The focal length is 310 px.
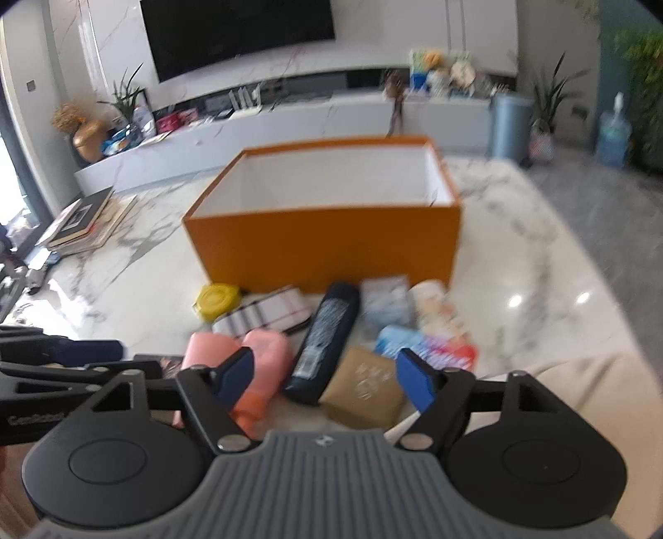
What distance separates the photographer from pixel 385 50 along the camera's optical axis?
58.59 inches

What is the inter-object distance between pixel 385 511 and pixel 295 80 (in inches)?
83.99

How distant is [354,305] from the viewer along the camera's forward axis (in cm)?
32.0

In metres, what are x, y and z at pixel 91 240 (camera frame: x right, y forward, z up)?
(-0.523, 0.546, 0.087)

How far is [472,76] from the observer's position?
56.94 inches

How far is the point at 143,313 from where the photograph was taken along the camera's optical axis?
15.21 inches

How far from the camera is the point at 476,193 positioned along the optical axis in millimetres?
496

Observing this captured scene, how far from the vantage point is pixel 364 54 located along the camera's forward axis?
1.519 m

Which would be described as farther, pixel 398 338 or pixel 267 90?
pixel 267 90

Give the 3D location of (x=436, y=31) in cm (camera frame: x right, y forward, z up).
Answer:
(66.3, 134.3, 149.5)

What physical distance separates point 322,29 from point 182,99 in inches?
42.79

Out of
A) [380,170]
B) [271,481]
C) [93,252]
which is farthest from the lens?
[93,252]

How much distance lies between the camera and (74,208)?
582mm

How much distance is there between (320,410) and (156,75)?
2365mm

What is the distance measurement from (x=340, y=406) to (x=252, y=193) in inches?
15.48

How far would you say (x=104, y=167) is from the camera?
1873mm

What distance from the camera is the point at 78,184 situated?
6.733 ft

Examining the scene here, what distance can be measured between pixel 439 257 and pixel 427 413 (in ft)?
0.853

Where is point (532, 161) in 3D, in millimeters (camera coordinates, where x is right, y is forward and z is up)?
(1221, 1447, 696)

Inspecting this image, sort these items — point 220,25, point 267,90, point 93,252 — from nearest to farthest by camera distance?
1. point 93,252
2. point 220,25
3. point 267,90

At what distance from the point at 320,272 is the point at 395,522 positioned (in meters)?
0.307

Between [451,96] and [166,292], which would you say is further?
[451,96]
